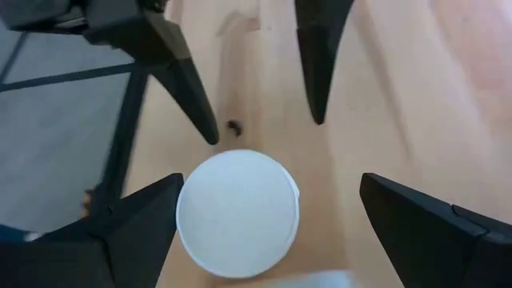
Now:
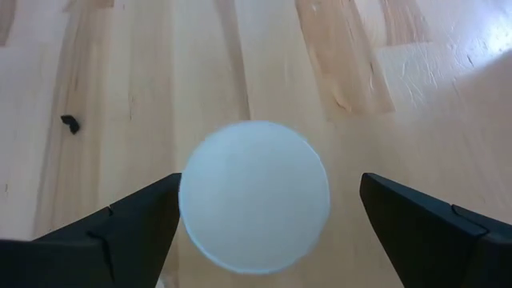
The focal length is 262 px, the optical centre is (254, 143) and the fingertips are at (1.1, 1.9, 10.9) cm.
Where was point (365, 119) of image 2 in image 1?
out of view
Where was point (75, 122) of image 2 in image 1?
[238, 126]
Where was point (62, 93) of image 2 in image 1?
[224, 102]
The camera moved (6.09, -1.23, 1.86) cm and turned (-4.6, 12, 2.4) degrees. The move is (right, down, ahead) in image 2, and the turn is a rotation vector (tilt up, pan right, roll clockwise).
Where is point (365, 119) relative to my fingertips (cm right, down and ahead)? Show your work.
In image 1: out of view, so can't triangulate
Depth: about 16.0 cm
Right of the camera = (x - centre x) * depth / focal length = (365 - 254) * 16.0 / 262 = 6.8 cm
Down from the camera = (y - centre y) * depth / focal length = (119 - 143) * 16.0 / 262 = -1.5 cm
Offset = (right, down, depth) - fingertips = (6.8, -1.5, 16.0) - (1.1, 1.9, 10.9) = (5.7, -3.4, 5.1) cm
Is that point where the fingertips would close? no
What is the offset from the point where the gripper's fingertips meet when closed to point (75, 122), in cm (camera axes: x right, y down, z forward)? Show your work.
In image 1: (238, 126)
Lens distortion: small
With the camera's turn undone = (238, 126) rotated by (4.6, -12, -2.4) degrees = (180, 106)
Disparity in x = 180 - 75 = 105 px
Pixels from centre = 180 - 254 = -74 px
Depth = (focal length * move right - pixels from centre * move ahead) / disparity = (262 * 6.09 - (-74) * 1.86) / 105 = (1595.58 - (-137.64)) / 105 = 1733.22 / 105 = 16.5 cm
Right of the camera: about -11.4 cm
Down from the camera: about -1.4 cm
Offset = (right, down, depth) - fingertips = (-11.4, -1.4, 16.5) - (1.1, 1.9, 10.9) = (-12.5, -3.3, 5.6) cm
Is that point where the fingertips would close? no
